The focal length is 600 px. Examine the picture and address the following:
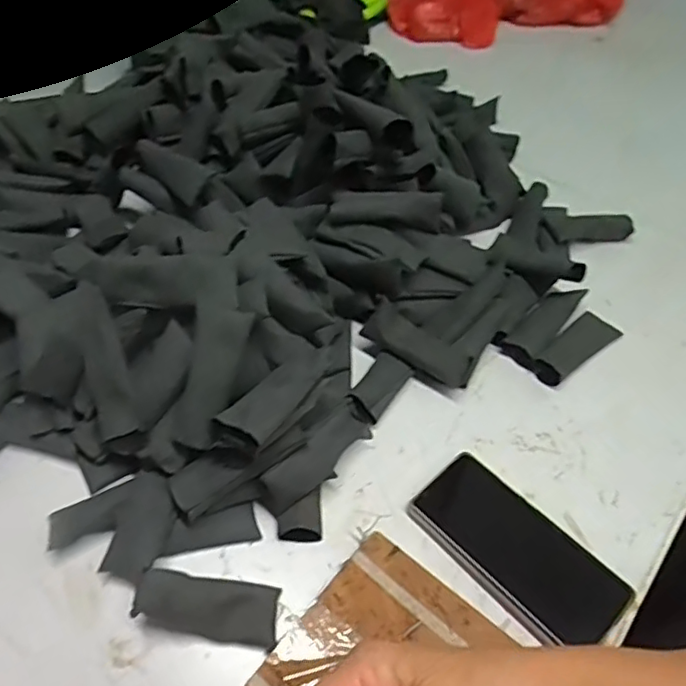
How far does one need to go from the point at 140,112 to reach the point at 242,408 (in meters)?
0.43

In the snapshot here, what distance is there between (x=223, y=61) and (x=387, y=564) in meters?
0.60

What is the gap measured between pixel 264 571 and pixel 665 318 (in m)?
0.46

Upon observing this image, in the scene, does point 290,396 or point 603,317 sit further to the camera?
point 603,317

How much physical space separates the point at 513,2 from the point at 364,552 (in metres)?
0.92

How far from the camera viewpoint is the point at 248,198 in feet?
2.09

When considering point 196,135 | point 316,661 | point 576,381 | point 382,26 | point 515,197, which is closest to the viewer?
point 316,661

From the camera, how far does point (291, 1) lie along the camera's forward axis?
95.1cm

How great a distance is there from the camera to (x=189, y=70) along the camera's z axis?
0.66m

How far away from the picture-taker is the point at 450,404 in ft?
1.80

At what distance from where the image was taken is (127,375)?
440mm

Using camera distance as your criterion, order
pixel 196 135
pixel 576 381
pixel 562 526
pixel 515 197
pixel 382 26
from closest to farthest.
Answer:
pixel 562 526
pixel 576 381
pixel 196 135
pixel 515 197
pixel 382 26

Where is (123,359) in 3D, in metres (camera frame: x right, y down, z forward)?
(-0.163, 0.012, 0.444)

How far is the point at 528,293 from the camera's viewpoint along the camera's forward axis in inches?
24.04

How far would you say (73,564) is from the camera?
1.458 feet

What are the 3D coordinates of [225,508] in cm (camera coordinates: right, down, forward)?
(-9.1, 12.8, 46.2)

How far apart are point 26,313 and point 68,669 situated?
0.907ft

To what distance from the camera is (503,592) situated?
43.9 centimetres

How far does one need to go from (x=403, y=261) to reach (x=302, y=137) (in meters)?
0.16

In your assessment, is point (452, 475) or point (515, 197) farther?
point (515, 197)

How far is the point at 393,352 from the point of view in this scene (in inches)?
22.04

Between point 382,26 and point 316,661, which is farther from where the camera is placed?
point 382,26

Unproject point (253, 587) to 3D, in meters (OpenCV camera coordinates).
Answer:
(-0.064, 0.175, 0.427)
